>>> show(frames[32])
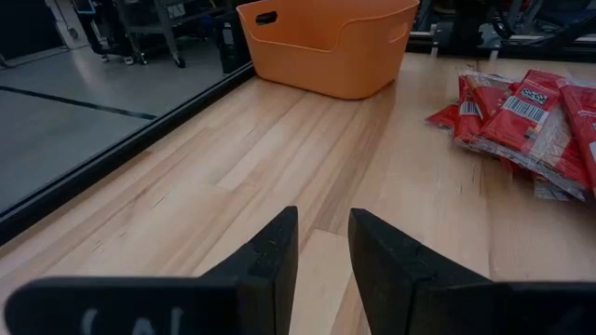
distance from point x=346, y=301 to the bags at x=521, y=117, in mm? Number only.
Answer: 252
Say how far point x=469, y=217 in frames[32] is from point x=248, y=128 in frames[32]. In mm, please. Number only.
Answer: 286
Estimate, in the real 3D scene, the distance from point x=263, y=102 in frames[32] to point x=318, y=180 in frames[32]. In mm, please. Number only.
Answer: 217
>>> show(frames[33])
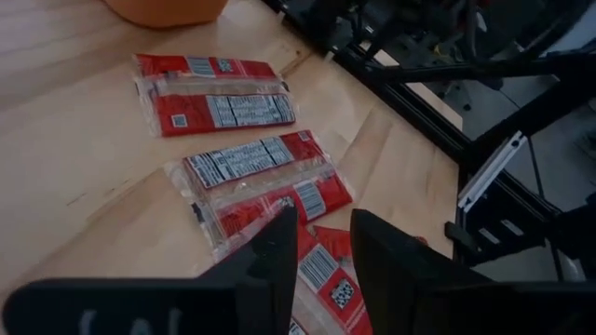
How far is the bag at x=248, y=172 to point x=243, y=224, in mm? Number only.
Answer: 56
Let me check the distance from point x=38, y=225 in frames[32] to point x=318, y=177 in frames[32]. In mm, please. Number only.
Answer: 277
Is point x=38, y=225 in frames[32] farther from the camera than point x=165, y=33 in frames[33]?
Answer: nope
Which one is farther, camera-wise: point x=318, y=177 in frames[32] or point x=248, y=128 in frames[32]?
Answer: point x=248, y=128 in frames[32]
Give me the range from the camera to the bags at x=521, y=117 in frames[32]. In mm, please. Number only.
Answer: 296
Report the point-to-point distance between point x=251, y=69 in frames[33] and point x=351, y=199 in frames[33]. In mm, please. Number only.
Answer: 206
